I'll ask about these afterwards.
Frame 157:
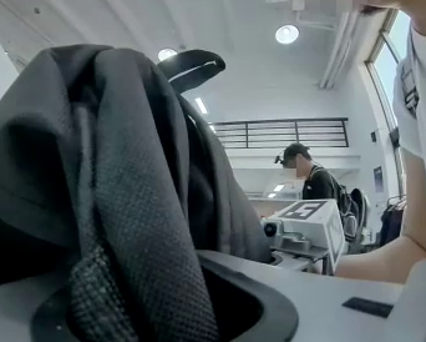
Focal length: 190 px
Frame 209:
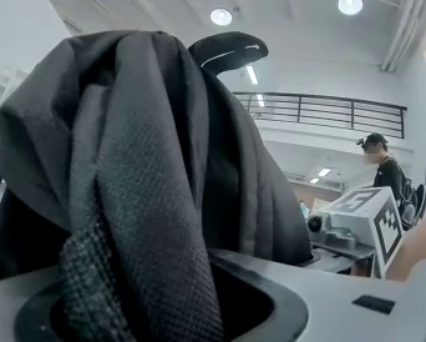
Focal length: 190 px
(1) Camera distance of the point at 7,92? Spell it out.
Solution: five feet
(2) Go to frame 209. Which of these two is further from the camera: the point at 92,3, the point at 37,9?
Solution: the point at 92,3
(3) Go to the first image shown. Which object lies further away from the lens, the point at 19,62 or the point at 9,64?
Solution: the point at 19,62
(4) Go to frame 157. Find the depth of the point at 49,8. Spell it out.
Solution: nine feet
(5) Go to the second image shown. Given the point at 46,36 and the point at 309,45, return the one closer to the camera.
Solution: the point at 46,36
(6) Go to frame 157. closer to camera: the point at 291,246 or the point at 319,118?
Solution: the point at 291,246
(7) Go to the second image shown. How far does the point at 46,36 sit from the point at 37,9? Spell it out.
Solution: two feet
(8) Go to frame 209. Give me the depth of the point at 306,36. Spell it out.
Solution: fifteen feet
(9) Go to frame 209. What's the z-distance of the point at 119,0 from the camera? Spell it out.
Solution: fourteen feet
